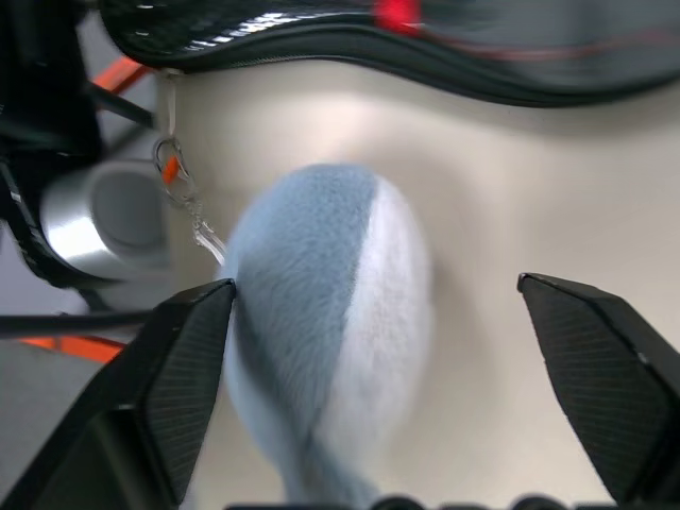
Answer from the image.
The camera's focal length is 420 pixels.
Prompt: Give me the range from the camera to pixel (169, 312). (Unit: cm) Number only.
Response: 7.6

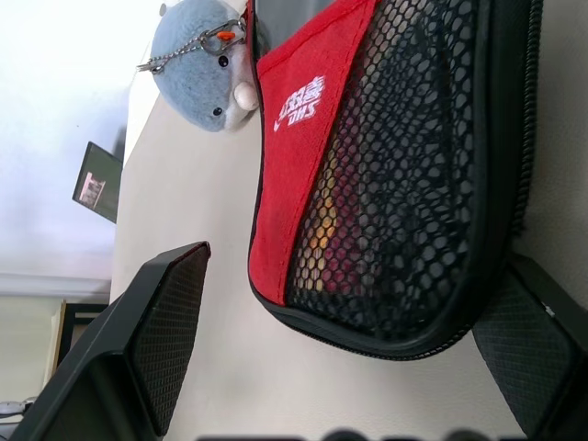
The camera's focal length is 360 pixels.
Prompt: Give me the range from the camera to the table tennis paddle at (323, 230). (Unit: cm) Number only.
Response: 12.1

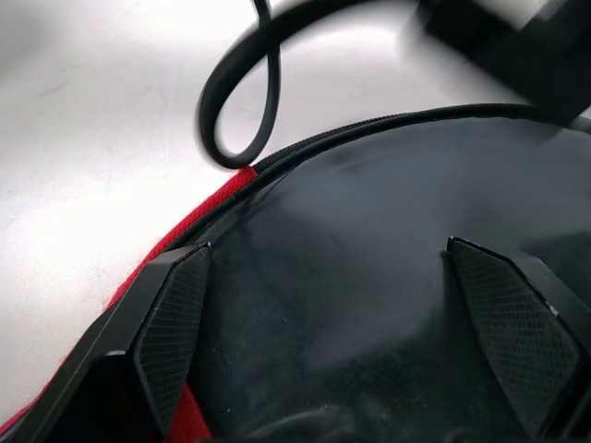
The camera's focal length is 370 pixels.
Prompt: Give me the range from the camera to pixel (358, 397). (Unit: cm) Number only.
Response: 8.5

